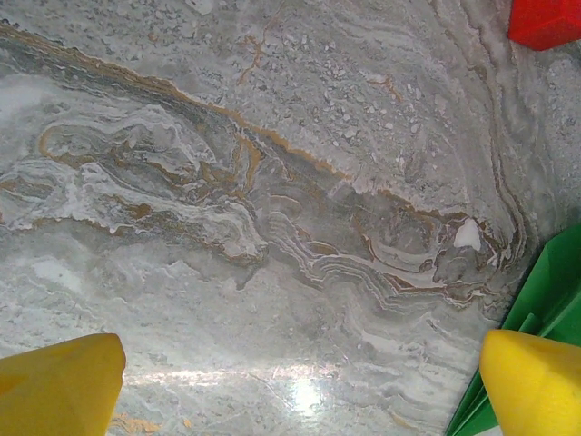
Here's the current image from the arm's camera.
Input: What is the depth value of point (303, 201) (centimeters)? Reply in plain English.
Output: From the viewpoint of this photo, point (303, 201) is 16.2 centimeters away.
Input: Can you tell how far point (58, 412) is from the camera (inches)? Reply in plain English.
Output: The depth of point (58, 412) is 2.8 inches.
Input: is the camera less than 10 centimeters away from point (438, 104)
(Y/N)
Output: N
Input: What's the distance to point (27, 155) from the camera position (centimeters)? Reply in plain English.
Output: In this image, the depth of point (27, 155) is roughly 12.1 centimeters.
